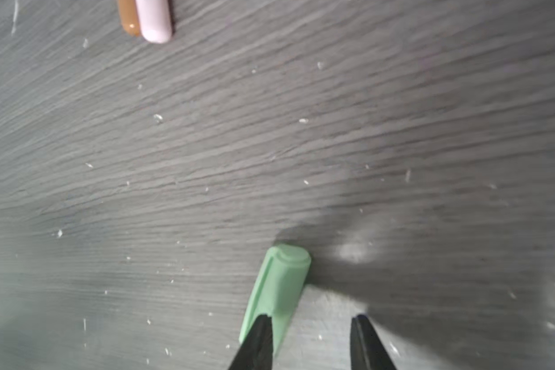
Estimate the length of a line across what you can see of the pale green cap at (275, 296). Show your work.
Actual size ≈ 1.8 cm
Edges: (252, 289), (298, 304)
Apparent size = √((298 - 252)² + (304 - 289)²) = 48 px
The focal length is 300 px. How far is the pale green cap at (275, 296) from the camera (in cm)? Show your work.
Depth = focal length × actual size / apparent size = 300 × 1.8 / 48 = 11.2 cm
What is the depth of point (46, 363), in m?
0.230
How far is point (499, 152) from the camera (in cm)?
7.7
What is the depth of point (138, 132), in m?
0.135
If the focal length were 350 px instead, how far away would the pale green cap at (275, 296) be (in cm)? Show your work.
Depth = focal length × actual size / apparent size = 350 × 1.8 / 48 = 13.1 cm
